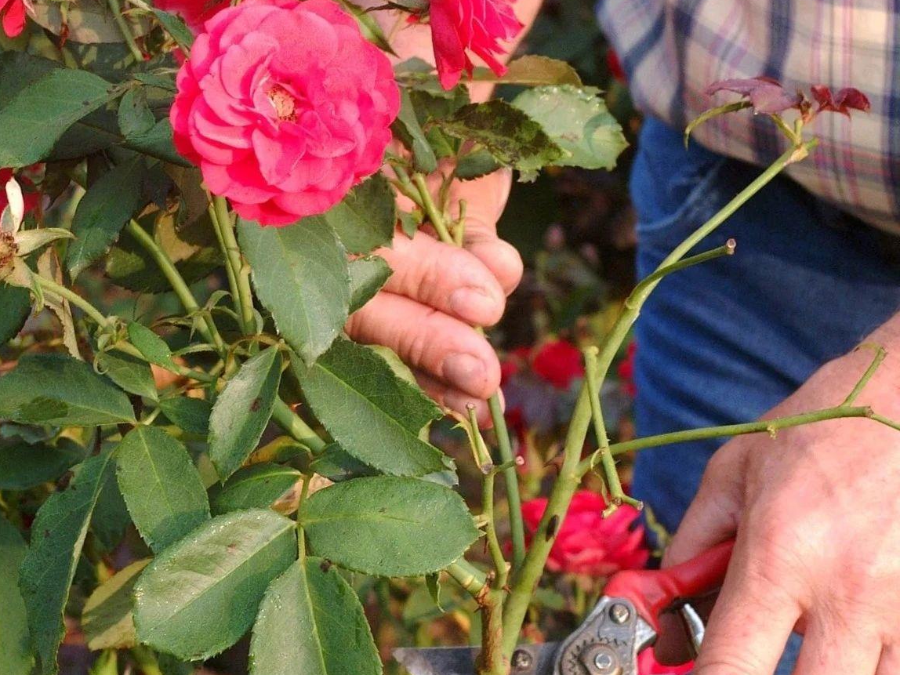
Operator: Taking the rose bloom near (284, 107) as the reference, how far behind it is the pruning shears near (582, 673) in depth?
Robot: 18.1 cm behind.
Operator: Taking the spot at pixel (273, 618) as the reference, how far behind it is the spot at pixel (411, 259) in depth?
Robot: 15.0 cm behind.
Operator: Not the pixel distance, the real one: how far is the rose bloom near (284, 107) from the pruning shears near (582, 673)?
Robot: Estimated: 28.2 cm.
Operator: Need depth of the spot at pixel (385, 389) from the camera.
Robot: About 66.6 cm.
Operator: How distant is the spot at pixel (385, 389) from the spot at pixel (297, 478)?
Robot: ~4.2 cm
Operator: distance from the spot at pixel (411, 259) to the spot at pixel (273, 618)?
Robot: Around 18.8 cm.
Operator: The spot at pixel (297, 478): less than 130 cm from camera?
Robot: yep
